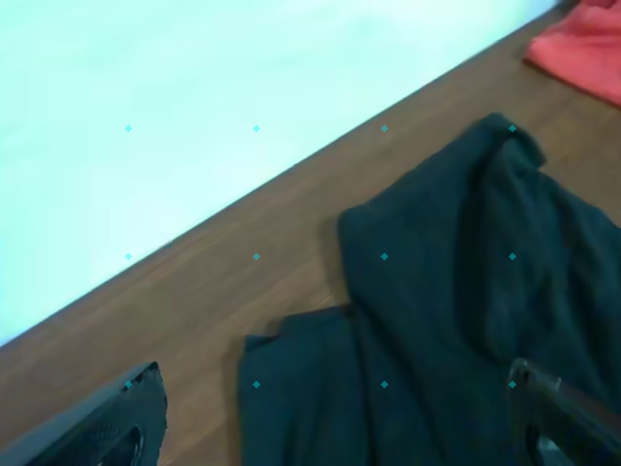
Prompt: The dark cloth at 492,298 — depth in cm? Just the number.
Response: 28.1

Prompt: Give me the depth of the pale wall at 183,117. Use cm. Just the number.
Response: 28.8

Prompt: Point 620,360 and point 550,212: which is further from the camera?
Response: point 550,212

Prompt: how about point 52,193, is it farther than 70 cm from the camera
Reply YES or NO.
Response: NO.

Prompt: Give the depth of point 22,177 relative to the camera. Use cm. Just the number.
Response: 25.3

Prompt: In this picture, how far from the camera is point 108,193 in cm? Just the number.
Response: 29.4

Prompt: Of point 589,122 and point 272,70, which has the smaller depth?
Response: point 272,70

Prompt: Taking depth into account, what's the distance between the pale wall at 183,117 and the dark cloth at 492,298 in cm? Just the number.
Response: 24.4

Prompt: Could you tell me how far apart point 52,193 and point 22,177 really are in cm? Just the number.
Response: 2.0

